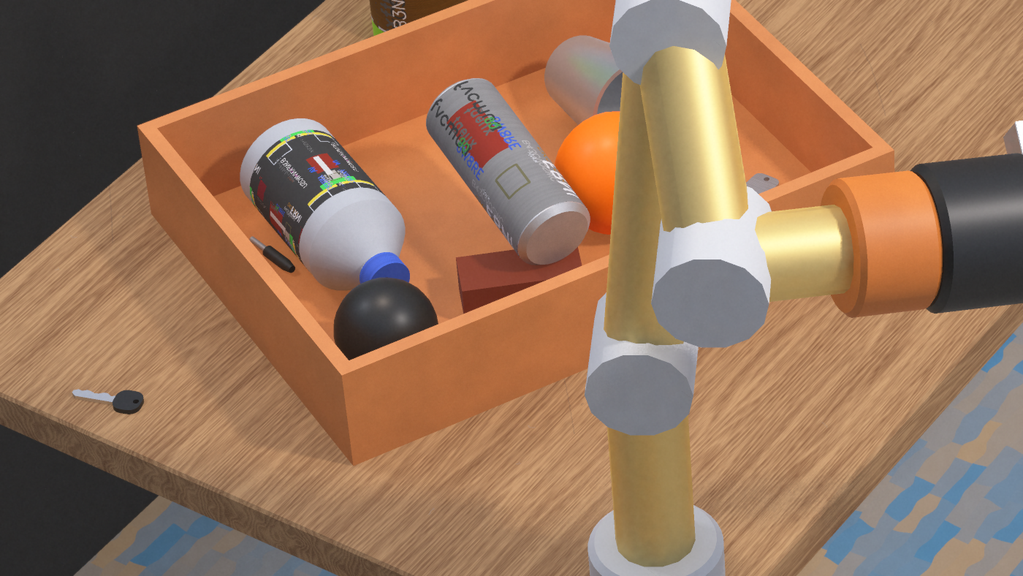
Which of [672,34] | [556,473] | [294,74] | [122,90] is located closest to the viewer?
[672,34]

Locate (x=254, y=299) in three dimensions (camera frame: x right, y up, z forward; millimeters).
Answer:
(-164, -7, 2664)

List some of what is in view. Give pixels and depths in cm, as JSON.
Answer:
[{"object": "key", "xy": [118, 401], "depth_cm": 266.0}, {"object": "can", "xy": [508, 172], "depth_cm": 267.7}]

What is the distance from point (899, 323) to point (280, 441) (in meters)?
0.402

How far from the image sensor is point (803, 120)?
2.771 m

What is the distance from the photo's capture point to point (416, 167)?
2.824 meters

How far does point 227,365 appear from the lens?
105.71 inches

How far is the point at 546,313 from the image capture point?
8.569 ft

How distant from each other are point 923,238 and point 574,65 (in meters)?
0.641

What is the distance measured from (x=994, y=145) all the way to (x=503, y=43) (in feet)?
1.126

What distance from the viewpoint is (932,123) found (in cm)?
282.6

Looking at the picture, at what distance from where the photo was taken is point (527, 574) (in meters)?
2.517

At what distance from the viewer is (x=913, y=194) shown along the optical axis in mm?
2211

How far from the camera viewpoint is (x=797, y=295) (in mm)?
2217

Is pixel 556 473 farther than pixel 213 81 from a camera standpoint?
No

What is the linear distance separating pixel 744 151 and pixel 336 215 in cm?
30.2

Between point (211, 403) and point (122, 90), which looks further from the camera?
point (122, 90)

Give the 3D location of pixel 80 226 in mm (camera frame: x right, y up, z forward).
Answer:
(-290, 41, 2805)
